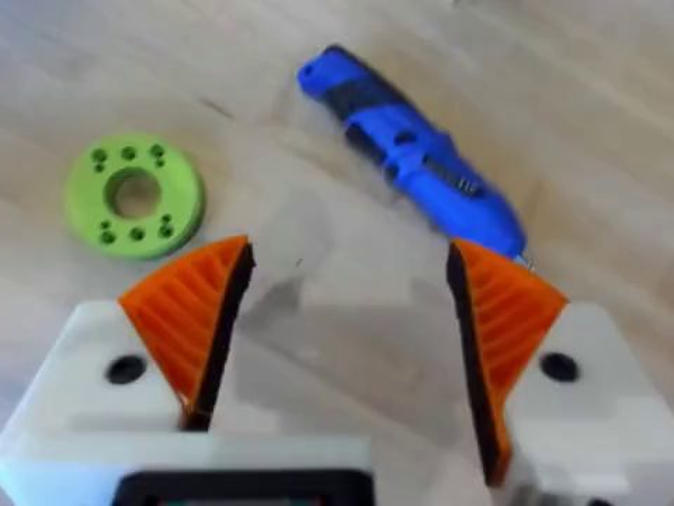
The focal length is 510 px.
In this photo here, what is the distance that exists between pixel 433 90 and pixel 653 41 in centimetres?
20.4

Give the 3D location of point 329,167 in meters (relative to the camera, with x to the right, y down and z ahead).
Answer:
(-0.006, -0.064, 0.388)

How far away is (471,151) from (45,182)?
316mm

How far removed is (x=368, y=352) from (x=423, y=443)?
0.07 metres

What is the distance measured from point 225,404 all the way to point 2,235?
0.636 ft

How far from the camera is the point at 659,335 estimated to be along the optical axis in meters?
0.40

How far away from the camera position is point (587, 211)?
40.9cm

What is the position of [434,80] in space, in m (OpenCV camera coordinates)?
(0.078, -0.137, 0.408)

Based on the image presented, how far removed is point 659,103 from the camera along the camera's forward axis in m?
0.43

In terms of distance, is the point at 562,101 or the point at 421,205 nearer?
the point at 421,205

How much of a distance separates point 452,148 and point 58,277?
291 mm

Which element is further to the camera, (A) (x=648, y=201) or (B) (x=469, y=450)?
(A) (x=648, y=201)

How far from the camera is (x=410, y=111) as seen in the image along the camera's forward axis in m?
0.36

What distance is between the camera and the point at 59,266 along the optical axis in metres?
0.36

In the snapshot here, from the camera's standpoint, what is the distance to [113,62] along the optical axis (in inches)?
14.85

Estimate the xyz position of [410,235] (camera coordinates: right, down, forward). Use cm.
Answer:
(5.6, -1.3, 38.9)

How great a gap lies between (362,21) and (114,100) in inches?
7.89

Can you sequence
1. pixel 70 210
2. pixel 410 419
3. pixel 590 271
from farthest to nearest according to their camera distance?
pixel 590 271 → pixel 410 419 → pixel 70 210

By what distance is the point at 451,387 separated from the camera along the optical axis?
378 mm

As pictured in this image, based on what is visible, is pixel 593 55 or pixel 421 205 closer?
pixel 421 205

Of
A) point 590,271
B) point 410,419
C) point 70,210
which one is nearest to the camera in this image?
point 70,210

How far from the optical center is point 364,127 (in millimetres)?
362

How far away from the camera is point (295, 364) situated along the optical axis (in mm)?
367
